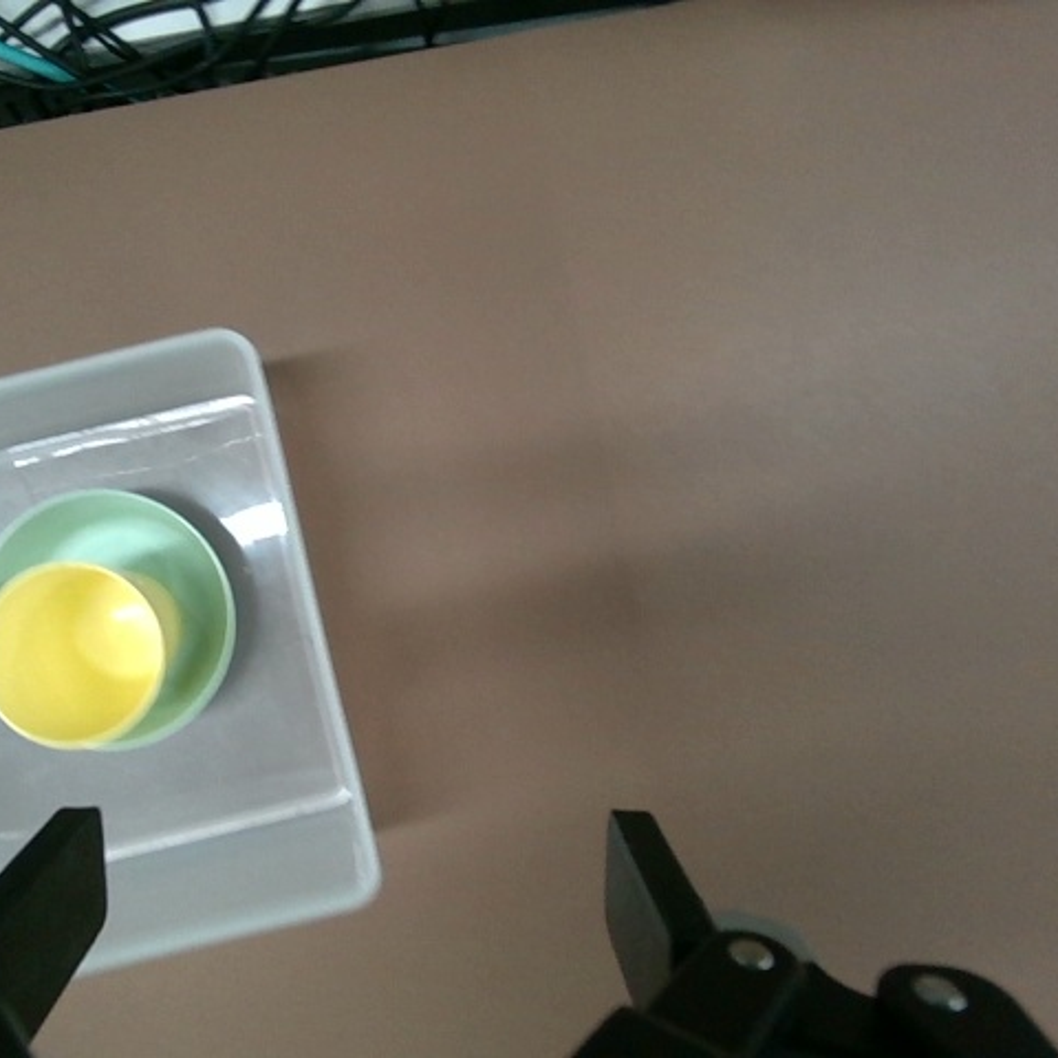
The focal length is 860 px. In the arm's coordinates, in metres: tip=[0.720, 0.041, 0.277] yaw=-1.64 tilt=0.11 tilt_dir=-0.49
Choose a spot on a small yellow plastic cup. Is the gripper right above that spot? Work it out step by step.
Small yellow plastic cup: pixel (78, 638)
Going straight down, the gripper lands at: (367, 666)
Error right in the image ≈ -0.143 m
Error up in the image ≈ 0.019 m
Image right, in the arm's axes = (cos(yaw), sin(yaw)) = (cos(-1.64), sin(-1.64)) = (-0.069, -0.998)
Image up, in the arm's axes = (-sin(yaw), cos(yaw)) = (0.998, -0.069)
Move = error right × image right + error up × image up = -0.143 × (-0.069, -0.998) + 0.019 × (0.998, -0.069) = (0.029, 0.141) m
Goal = tip + move = (0.720, 0.041) + (0.029, 0.141) = (0.749, 0.182) m
Length of the move = √(0.029² + 0.141²) = 0.144 m
Lined up (within 0.02 m)? 0.144 ≥ 0.02, so no
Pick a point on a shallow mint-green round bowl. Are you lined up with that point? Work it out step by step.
Shallow mint-green round bowl: pixel (102, 527)
Going straight down, the gripper lands at: (367, 666)
Error right in the image ≈ -0.130 m
Error up in the image ≈ 0.074 m
Image right, in the arm's axes = (cos(yaw), sin(yaw)) = (cos(-1.64), sin(-1.64)) = (-0.069, -0.998)
Image up, in the arm's axes = (-sin(yaw), cos(yaw)) = (0.998, -0.069)
Move = error right × image right + error up × image up = -0.130 × (-0.069, -0.998) + 0.074 × (0.998, -0.069) = (0.083, 0.125) m
Goal = tip + move = (0.720, 0.041) + (0.083, 0.125) = (0.803, 0.166) m
Length of the move = √(0.083² + 0.125²) = 0.150 m
Lined up (within 0.02 m)? 0.150 ≥ 0.02, so no
